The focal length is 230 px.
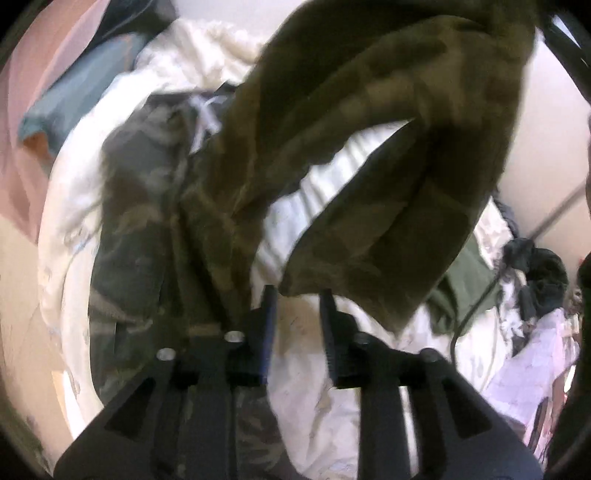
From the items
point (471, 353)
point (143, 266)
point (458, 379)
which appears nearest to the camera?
point (458, 379)

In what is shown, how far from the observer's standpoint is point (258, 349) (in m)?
0.076

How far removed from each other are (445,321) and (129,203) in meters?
0.584

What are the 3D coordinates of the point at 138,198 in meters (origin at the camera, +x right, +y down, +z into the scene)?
(-0.220, -0.054, 0.260)

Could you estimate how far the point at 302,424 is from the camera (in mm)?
245

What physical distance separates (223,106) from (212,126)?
0.041m

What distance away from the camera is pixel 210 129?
11.42 inches

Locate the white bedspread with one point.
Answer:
[67,192]

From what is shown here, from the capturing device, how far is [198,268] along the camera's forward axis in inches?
10.36

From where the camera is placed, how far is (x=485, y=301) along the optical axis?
0.389 m

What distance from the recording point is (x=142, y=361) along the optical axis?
0.195m

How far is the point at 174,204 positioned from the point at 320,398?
0.352 m

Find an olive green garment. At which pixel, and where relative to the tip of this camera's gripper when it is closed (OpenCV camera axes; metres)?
(469, 281), offset (0.386, 0.063, 0.257)

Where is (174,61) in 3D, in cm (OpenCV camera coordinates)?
(-37.0, -53.5, 46.3)

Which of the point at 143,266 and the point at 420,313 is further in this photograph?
the point at 420,313

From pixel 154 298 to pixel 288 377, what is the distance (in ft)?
0.691

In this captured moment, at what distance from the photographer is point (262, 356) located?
0.240 feet

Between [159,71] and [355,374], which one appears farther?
[159,71]

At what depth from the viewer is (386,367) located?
6.2 centimetres

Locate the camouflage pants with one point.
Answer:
(148,236)
